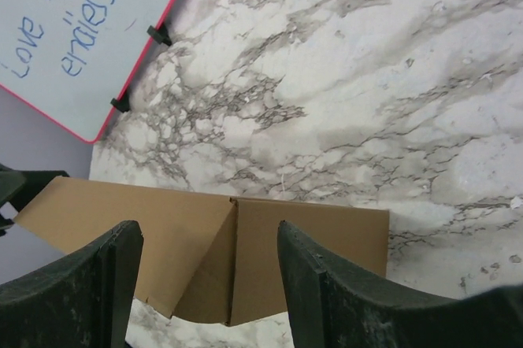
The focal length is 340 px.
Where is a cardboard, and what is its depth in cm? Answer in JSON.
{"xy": [209, 282], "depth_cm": 15.4}
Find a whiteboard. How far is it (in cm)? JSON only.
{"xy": [57, 44], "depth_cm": 59.6}
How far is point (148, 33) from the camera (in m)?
0.550
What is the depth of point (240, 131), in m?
0.423
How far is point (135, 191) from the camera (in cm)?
22.4
